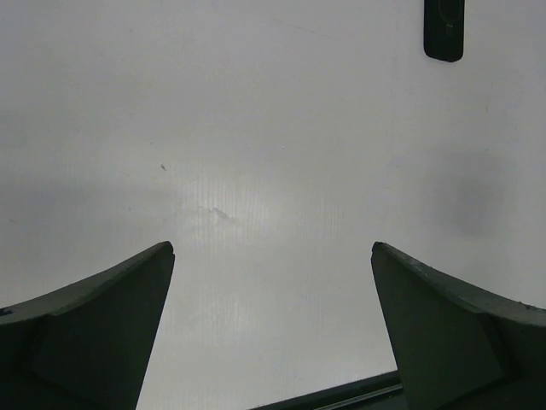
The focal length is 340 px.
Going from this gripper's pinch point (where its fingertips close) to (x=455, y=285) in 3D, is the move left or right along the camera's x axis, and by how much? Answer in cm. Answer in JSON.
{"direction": "right", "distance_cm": 5.2}

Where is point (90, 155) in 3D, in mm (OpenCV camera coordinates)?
(-164, -49, 294)

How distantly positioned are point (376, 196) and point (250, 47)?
9.63 inches

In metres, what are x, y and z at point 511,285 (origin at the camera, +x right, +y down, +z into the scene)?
(0.448, 0.142, 0.627)

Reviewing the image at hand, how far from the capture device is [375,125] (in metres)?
0.441

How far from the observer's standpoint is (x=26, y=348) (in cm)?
6.3

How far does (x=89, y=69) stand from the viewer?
0.289 metres

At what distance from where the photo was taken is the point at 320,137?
403mm

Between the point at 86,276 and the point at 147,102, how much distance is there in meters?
0.169

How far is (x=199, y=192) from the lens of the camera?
340mm

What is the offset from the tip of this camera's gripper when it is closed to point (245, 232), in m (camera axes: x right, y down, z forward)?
(-0.031, 0.007, 0.216)

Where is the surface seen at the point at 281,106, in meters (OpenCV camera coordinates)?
(0.008, -0.117, 0.376)

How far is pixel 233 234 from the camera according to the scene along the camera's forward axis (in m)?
0.360

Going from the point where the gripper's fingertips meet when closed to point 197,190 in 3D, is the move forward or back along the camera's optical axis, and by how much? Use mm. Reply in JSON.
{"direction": "forward", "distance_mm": 189}

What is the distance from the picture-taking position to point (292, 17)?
37.5cm

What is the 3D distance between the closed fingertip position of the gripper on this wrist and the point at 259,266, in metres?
0.233

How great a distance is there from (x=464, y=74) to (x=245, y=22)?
0.368 m

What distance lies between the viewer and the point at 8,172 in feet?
0.880

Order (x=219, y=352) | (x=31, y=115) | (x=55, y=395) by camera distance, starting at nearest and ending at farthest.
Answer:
(x=55, y=395) → (x=31, y=115) → (x=219, y=352)

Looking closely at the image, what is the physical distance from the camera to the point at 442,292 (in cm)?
8.8

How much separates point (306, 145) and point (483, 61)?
1.219 feet

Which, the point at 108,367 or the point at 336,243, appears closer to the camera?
the point at 108,367

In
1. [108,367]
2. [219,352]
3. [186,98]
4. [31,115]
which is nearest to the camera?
[108,367]

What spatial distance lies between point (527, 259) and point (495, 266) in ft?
0.363

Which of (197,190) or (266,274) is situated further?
(266,274)

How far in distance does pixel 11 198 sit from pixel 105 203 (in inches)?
2.72

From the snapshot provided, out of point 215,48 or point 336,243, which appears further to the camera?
point 336,243
